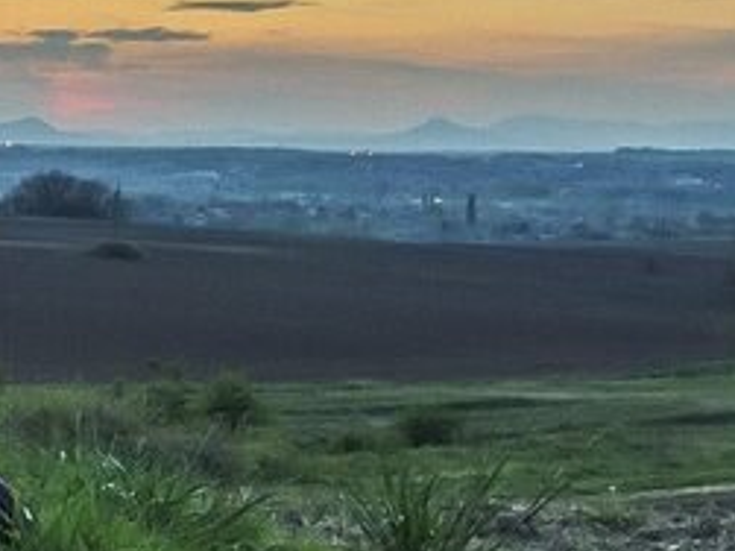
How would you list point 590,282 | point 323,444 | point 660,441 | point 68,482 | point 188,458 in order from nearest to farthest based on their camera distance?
point 68,482 < point 188,458 < point 323,444 < point 660,441 < point 590,282

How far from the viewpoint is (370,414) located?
3258cm

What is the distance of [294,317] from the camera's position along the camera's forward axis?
58208 millimetres

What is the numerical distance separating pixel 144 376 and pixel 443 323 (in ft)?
110

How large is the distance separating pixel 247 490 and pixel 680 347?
177 ft

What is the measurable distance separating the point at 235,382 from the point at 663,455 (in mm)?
5058

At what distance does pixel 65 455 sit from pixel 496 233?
72484mm

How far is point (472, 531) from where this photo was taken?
5.82m

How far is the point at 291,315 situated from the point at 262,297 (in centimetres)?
315

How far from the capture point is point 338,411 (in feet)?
103

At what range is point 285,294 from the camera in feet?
208

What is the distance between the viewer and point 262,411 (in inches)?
933

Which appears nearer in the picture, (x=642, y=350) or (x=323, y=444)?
(x=323, y=444)

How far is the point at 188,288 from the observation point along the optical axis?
2450 inches

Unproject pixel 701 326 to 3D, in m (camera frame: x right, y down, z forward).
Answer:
(8.88, 1.38, 63.74)

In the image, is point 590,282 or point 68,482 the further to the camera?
point 590,282

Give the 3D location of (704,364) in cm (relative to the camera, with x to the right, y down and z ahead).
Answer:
(771, 207, 5487)

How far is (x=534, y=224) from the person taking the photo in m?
80.5

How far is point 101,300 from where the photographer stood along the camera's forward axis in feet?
180

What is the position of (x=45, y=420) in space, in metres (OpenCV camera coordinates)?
(-1.18, 0.54, 8.34)

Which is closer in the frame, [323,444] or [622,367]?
[323,444]

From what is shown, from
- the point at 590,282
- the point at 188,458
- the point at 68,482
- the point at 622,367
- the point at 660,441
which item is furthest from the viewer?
the point at 590,282

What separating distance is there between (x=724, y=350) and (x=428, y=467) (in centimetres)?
5175
